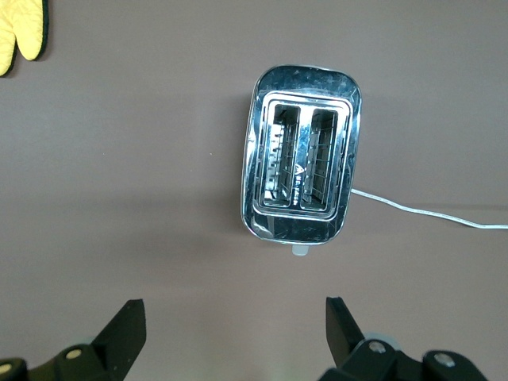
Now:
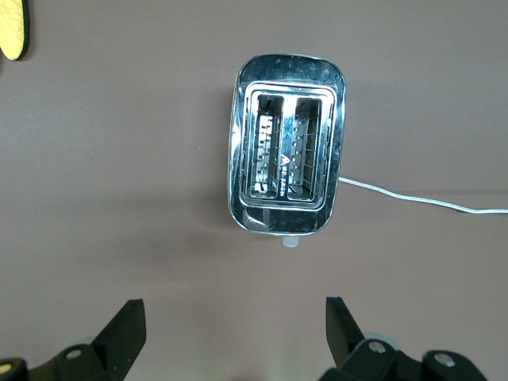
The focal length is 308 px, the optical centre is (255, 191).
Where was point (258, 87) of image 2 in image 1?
[276, 97]
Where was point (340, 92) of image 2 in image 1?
[356, 105]
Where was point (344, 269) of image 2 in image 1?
[349, 279]
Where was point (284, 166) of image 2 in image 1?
[298, 175]
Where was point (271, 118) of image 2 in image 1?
[283, 127]
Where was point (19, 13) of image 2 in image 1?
[39, 15]
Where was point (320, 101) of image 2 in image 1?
[336, 112]
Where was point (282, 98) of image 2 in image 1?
[298, 108]
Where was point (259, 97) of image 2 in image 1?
[276, 106]
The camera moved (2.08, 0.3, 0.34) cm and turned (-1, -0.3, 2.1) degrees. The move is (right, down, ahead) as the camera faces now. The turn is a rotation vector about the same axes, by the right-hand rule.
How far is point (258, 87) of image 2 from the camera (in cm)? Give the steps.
Same point in image 1: (276, 97)
Lens distortion: small
With the camera's turn undone = (276, 97) rotated by (1, 0.3, -2.1) degrees = (274, 90)
Parallax in x = 274 − 258 = 16 px
Pixels from centre = 274 − 255 = 19 px
Depth = (focal length × move right − pixels from centre × move ahead) ÷ parallax = (308 × 2.08 − 19 × 0.34) ÷ 16 = (640.64 − 6.46) ÷ 16 = 634.18 ÷ 16 = 39.6 cm
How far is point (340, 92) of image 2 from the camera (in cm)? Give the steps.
Same point in image 1: (356, 105)
Lens distortion: small
With the camera's turn undone = (356, 105) rotated by (1, 0.3, -2.1) degrees = (355, 95)
Parallax in x = 355 − 340 = 15 px
Pixels from centre = 355 − 255 = 100 px
Depth = (focal length × move right − pixels from centre × move ahead) ÷ parallax = (308 × 2.08 − 100 × 0.34) ÷ 15 = (640.64 − 34) ÷ 15 = 606.64 ÷ 15 = 40.4 cm
